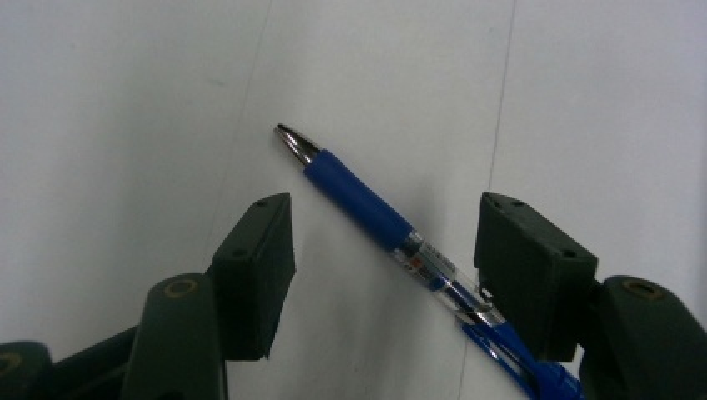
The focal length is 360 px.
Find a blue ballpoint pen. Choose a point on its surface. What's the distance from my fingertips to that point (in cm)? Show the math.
Where the fingertips would meet: at (381, 227), depth ≈ 11.2 cm
Blue ballpoint pen: at (544, 379), depth ≈ 11.9 cm
Ahead = object depth - fingertip depth = 11.9 - 11.2 = 0.7 cm
Right of the fingertips ≈ 5.5 cm
Down from the fingertips ≈ 5.1 cm
Total distance = √(ahead² + right² + down²) = √(0.7² + 5.5² + 5.1²) = 7.5 cm
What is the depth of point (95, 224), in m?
0.11
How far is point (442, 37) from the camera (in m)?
0.14
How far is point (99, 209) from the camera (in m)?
0.11
